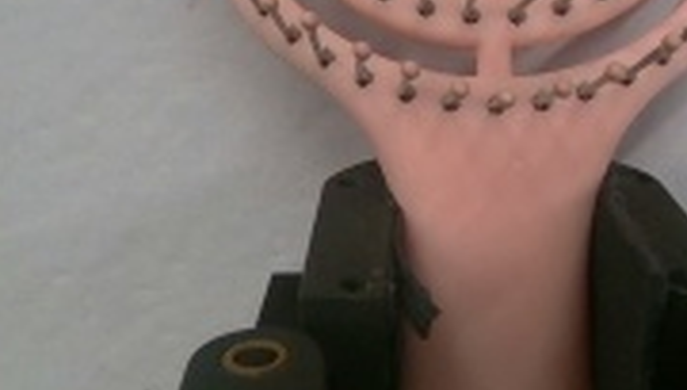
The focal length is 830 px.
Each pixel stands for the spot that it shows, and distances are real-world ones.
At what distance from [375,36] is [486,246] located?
0.085 feet

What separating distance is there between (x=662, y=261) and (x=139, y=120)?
73 millimetres

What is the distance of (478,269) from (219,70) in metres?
0.049

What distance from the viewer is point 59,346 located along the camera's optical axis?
0.384ft

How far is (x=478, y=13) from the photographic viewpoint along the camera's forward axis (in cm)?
8.9

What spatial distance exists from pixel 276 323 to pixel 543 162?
33mm

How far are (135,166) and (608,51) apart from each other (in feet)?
0.212

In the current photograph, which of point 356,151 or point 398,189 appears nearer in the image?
point 398,189

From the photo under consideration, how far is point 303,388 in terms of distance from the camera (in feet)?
0.223

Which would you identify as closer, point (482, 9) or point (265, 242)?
point (482, 9)

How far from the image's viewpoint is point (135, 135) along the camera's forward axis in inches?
4.59

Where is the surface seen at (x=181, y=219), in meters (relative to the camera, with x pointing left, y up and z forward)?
(0.022, -0.003, 0.116)

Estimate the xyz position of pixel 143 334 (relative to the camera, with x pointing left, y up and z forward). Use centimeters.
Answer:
(2.7, -1.9, 11.6)

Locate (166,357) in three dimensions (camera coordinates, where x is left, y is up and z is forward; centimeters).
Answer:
(2.4, -2.2, 11.5)

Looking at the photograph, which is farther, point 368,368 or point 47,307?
point 47,307

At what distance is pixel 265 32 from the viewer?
0.093m

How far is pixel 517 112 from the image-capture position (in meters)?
0.088

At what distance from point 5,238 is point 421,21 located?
0.067 meters

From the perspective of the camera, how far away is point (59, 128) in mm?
118

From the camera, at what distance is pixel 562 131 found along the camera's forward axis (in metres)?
0.088

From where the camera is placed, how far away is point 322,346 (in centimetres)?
7.5
